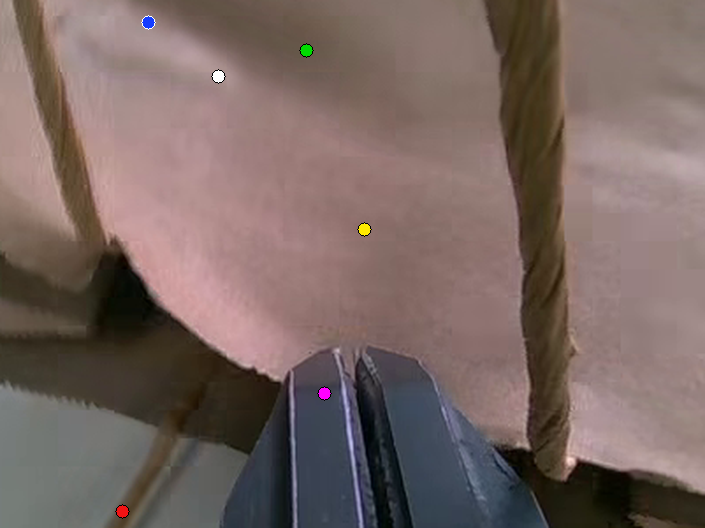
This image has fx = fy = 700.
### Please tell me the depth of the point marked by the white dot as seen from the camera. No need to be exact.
17 cm

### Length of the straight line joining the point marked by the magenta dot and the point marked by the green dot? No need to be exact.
12 cm

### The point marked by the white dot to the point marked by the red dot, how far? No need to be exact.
10 cm

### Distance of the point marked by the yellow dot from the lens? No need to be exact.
14 cm

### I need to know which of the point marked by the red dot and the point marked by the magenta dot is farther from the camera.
The point marked by the red dot

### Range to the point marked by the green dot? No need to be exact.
18 cm

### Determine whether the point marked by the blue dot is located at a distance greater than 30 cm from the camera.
No

